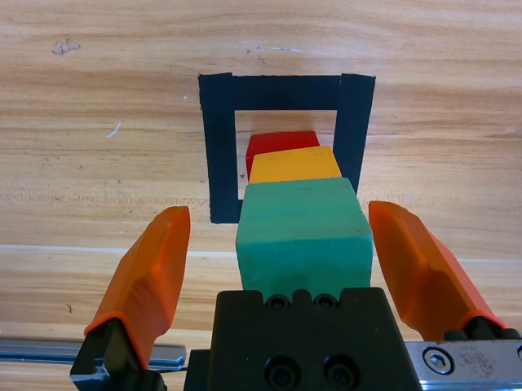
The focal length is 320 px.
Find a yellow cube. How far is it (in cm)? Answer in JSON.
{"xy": [314, 162], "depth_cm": 14.2}
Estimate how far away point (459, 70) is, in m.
0.180
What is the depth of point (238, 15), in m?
0.172
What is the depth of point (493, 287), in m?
0.254
